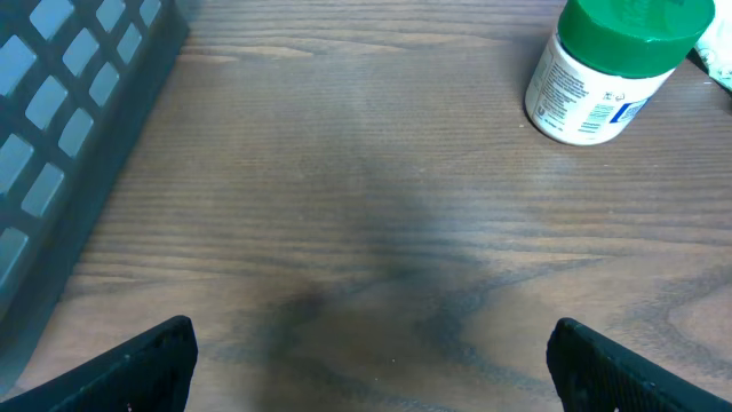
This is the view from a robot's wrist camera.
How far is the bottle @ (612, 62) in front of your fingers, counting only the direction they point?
13.0 centimetres along the approach axis.
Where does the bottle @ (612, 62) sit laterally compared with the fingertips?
Close to 12.5 centimetres to the right.
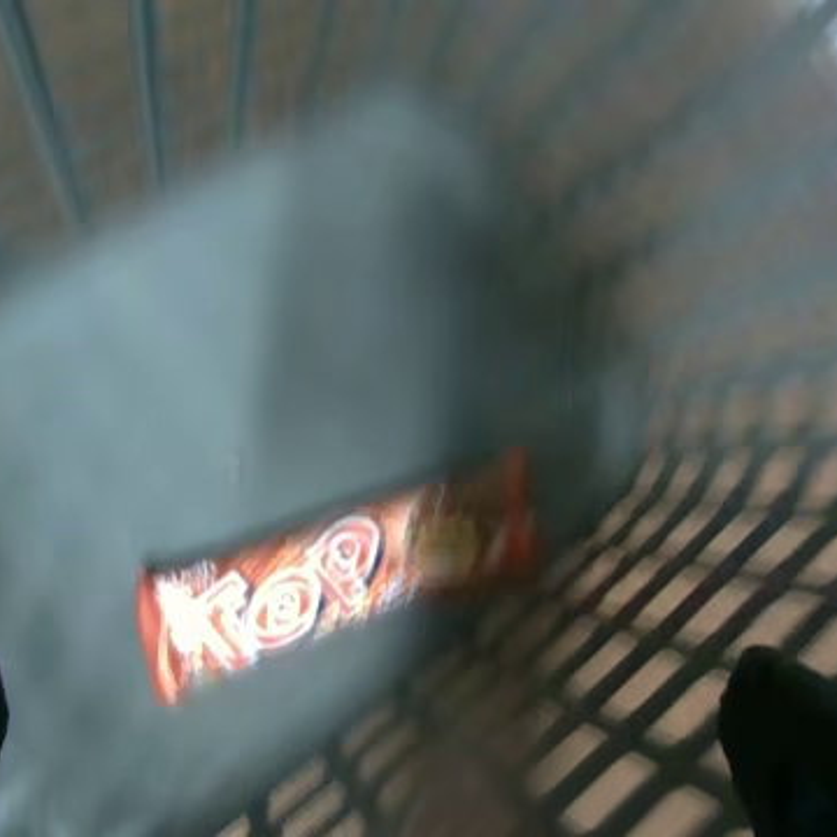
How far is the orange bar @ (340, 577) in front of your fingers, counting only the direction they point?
18.4 centimetres along the approach axis.
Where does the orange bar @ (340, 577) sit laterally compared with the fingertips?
Close to 0.6 centimetres to the left.
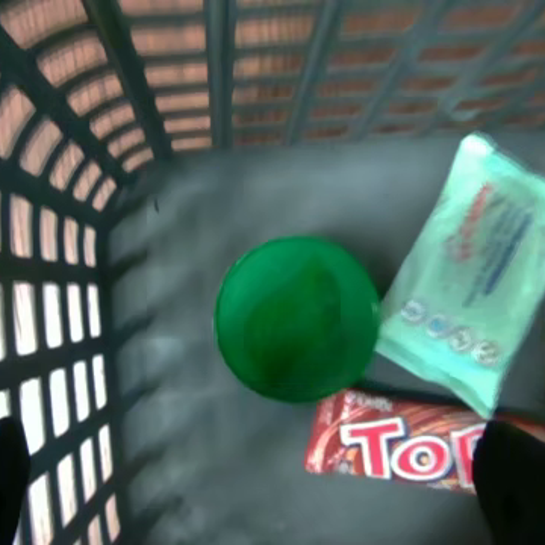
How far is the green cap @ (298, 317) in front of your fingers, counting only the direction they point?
9.2 centimetres along the approach axis.
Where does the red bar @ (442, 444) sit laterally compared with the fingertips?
Close to 10.3 centimetres to the right.
